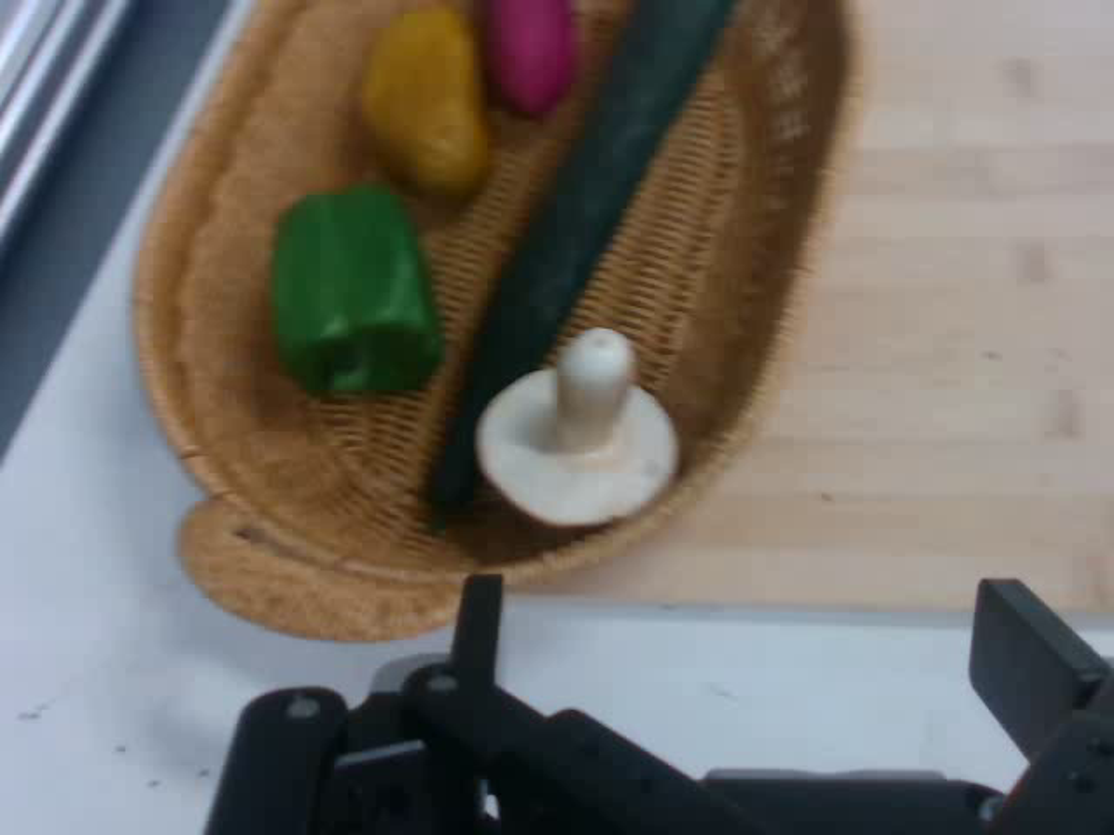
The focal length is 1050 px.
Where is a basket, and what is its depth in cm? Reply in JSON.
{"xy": [298, 576], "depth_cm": 39.9}
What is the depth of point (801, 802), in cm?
10.7
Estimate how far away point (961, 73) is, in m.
0.51
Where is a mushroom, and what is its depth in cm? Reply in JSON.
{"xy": [578, 453], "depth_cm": 40.4}
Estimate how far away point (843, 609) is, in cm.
42.6
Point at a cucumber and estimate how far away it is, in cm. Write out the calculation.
Position in the image: (583, 216)
Endpoints: (527, 226), (599, 263)
Size in the image = √((599 - 527)² + (263 - 226)²) = 81 px
Physical size ≈ 3.4 cm
Depth = focal length · physical size / size in the image = 1050 · 3.4 / 81 = 44.1 cm
